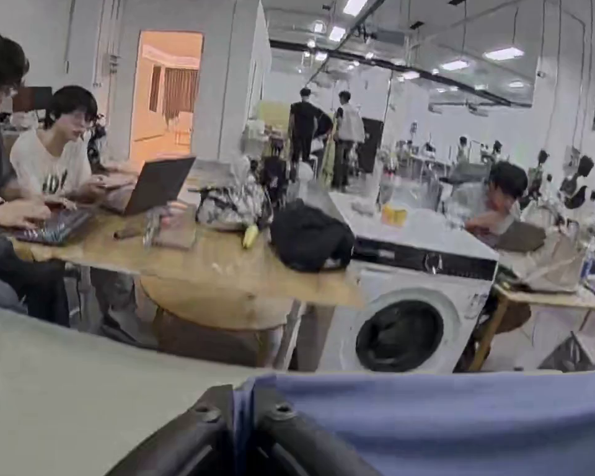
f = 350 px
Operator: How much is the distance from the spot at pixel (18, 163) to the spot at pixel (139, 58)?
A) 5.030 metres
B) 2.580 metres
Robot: A) 5.030 metres
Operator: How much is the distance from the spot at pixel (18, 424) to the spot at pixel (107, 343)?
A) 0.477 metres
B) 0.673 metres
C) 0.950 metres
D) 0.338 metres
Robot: D) 0.338 metres
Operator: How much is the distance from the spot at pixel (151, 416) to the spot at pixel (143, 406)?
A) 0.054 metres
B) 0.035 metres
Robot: B) 0.035 metres
